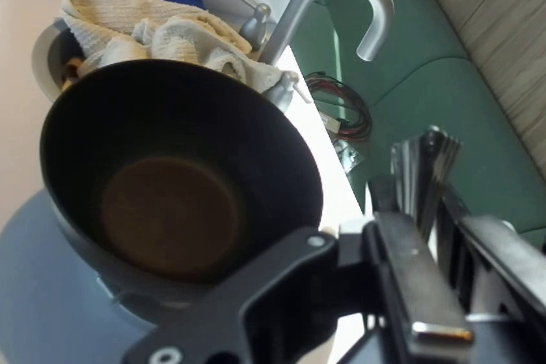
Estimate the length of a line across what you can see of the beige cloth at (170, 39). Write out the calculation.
True span ≈ 16.1 cm
Endpoints: (71, 31), (250, 47)
Apparent span = √((250 - 71)² + (47 - 31)²) = 180 px
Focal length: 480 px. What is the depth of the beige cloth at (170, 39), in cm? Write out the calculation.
Depth = focal length × true span / apparent span = 480 × 16.1 / 180 = 42.9 cm
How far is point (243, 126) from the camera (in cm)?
35.4
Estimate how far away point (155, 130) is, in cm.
33.9
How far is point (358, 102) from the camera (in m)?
1.97
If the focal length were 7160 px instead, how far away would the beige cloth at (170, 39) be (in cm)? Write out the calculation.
Depth = focal length × true span / apparent span = 7160 × 16.1 / 180 = 640.4 cm
